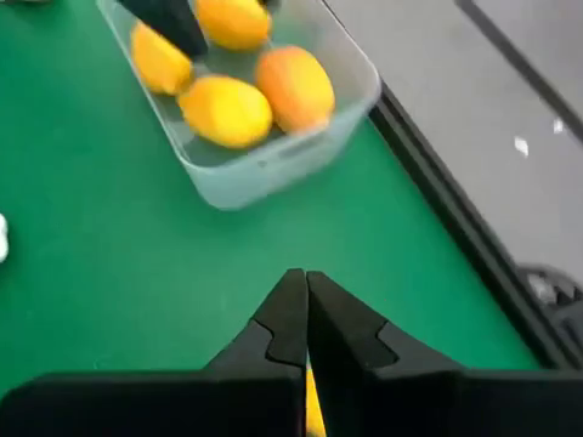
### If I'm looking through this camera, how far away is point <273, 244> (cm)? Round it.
Somewhere near 29 cm.

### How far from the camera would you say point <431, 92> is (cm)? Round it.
Maybe 138 cm.

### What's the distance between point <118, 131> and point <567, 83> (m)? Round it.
About 1.63 m apart.

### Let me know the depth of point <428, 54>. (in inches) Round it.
57 in or so.

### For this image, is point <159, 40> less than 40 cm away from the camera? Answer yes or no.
yes

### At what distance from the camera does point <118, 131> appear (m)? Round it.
The depth is 0.32 m.

